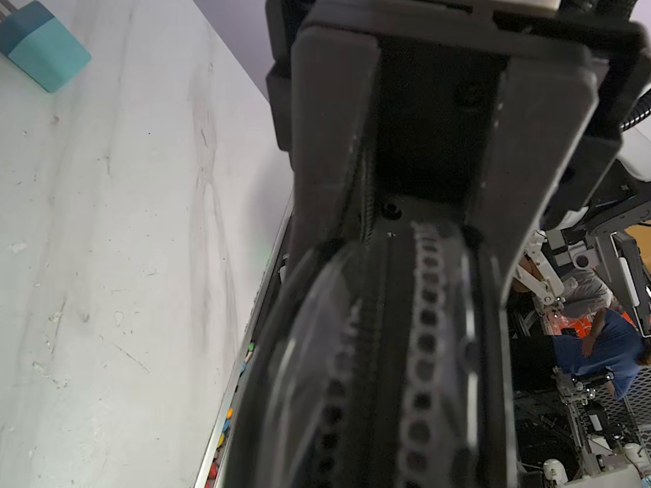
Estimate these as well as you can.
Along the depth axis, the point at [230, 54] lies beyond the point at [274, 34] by 47.1 cm.
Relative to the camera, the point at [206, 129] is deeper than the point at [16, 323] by 21.7 cm.
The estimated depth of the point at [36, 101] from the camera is 32.7 cm.
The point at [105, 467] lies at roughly 26.6 cm from the camera.
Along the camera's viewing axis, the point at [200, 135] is 46.6 cm out.
